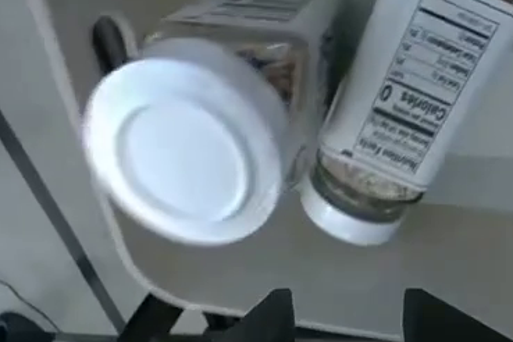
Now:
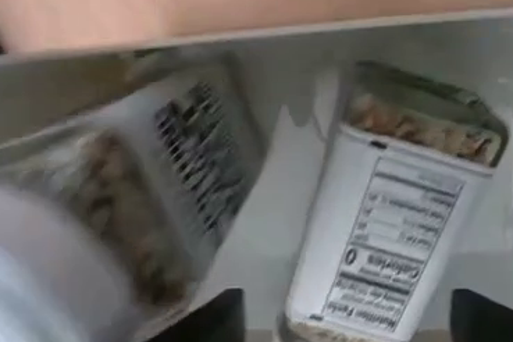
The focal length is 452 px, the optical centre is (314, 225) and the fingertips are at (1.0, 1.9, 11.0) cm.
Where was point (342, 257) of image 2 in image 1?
[378, 93]
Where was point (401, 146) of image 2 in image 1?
out of view
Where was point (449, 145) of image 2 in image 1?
out of view
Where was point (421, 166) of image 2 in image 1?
[462, 4]
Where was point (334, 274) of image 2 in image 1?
[368, 110]
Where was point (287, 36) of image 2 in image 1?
out of view
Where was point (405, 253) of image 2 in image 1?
[435, 94]
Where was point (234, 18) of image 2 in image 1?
out of view
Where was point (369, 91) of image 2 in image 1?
out of view
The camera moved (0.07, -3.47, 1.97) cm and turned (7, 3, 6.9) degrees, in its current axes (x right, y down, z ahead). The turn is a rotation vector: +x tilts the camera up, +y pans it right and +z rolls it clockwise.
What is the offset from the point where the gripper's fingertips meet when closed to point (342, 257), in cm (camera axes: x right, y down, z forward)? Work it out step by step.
Same point in image 1: (378, 93)
Lens distortion: small
Without the rotation = (378, 93) rotated by (-7, -3, -6.9) degrees = (340, 147)
Parallax in y = 147 - 257 = -110 px
Pixels from centre = 147 - 225 = -78 px
Depth = (focal length * move down - pixels from centre * move ahead) / parallax = (452 * (-3.47) - (-78) * 1.97) / (-110) = (-1568.44 - (-153.66)) / (-110) = -1414.78 / (-110) = 12.9 cm
Right of the camera = (x - centre x) * depth / focal length = (342 - 314) * 12.9 / 452 = 0.8 cm
Down from the camera = (y - centre y) * depth / focal length = (257 - 225) * 12.9 / 452 = 0.9 cm
From the fingertips = (right, down, depth) - fingertips = (0.8, 0.9, 12.9) - (1.0, 1.9, 11.0) = (-0.2, -1.0, 1.9) cm
Between the fingers? no
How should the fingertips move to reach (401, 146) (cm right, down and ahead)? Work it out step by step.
Same point in image 1: out of view, so can't triangulate
Estimated depth: about 11.1 cm
Right of the camera = (x - centre x) * depth / focal length = (401 - 314) * 11.1 / 452 = 2.1 cm
Down from the camera = (y - centre y) * depth / focal length = (146 - 225) * 11.1 / 452 = -1.9 cm
From the fingertips = (right, down, depth) - fingertips = (2.1, -1.9, 11.1) - (1.0, 1.9, 11.0) = (1.1, -3.8, 0.1) cm
Between the fingers? no
